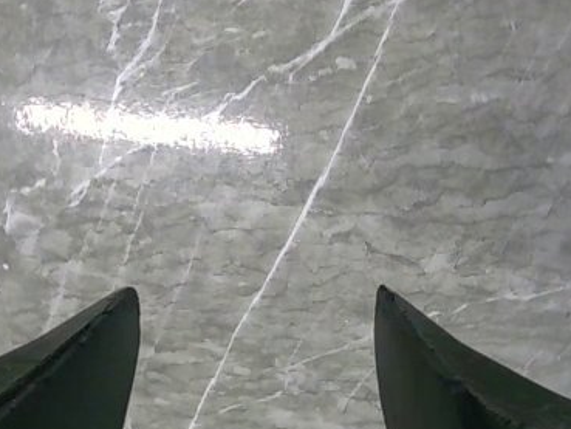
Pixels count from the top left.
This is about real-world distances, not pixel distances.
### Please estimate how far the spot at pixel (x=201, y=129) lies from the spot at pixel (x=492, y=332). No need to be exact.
They're about 178 mm apart.

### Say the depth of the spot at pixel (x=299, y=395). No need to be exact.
The depth is 354 mm.

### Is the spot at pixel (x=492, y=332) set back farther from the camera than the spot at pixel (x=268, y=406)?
No

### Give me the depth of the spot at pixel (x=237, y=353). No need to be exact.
Its depth is about 349 mm.

